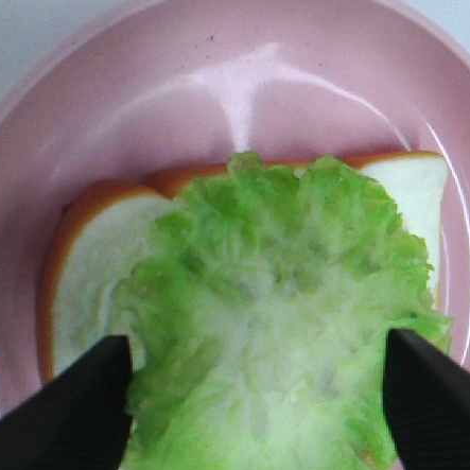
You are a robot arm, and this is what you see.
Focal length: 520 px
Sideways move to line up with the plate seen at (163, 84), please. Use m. 0.025 m to the left
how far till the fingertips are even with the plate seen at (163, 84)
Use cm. around 5.3 cm
